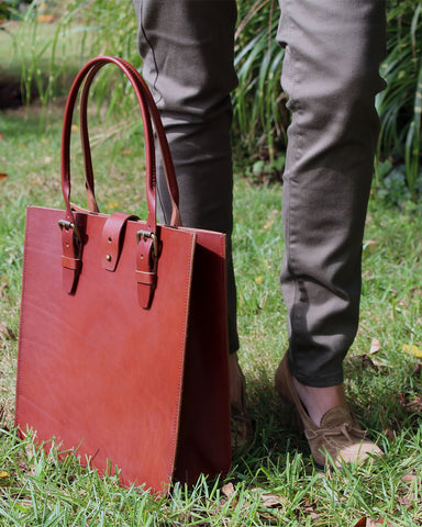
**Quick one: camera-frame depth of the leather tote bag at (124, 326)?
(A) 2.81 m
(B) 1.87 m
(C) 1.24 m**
C

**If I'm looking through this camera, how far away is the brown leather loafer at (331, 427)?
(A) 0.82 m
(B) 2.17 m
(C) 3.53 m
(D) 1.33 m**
D

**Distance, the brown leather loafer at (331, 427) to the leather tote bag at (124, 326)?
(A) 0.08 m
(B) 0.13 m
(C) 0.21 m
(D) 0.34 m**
D

